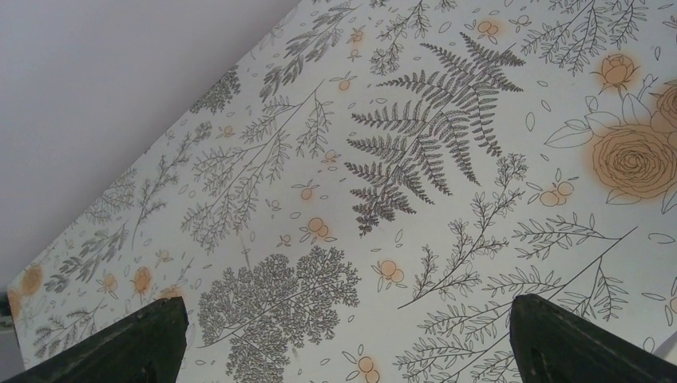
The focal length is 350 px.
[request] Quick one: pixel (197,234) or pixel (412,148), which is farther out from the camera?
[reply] Pixel (197,234)
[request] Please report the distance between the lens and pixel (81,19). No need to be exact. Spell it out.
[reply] Two hundred thirty-two millimetres
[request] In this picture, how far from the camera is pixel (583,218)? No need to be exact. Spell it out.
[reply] One hundred ninety-three millimetres
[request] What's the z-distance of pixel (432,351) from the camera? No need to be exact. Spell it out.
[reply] Two hundred four millimetres
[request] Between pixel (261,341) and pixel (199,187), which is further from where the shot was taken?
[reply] Pixel (199,187)
